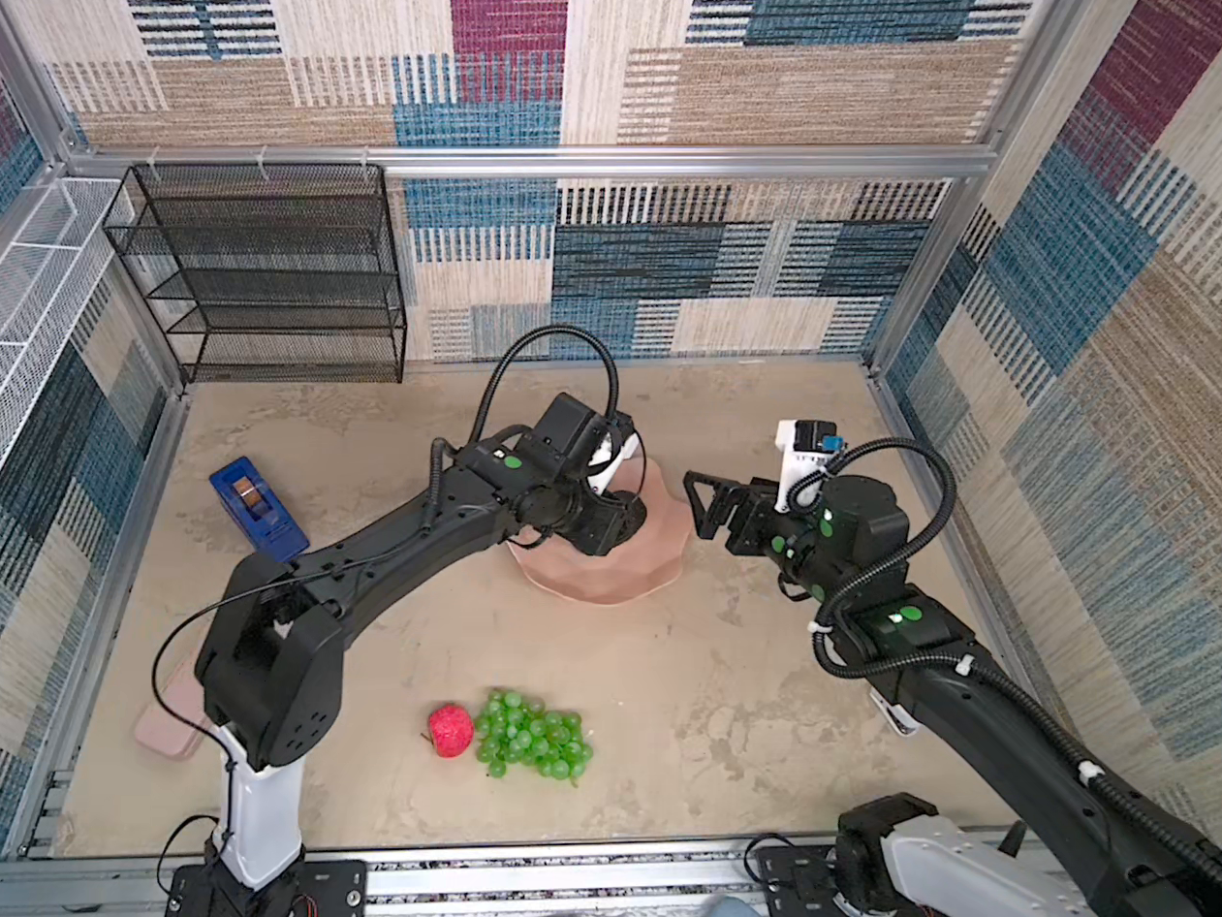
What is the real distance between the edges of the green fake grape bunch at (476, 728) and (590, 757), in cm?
13.1
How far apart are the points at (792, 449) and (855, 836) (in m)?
0.358
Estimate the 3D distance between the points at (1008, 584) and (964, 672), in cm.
55.2
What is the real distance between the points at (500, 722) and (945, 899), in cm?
42.6
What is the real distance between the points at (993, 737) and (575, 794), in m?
0.447
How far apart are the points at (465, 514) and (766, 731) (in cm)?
52.2
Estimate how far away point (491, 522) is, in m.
0.598
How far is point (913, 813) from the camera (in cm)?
66.2
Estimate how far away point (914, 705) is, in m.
0.560
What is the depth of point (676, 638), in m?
0.938
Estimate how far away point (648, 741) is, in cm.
85.4
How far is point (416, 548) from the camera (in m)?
0.548
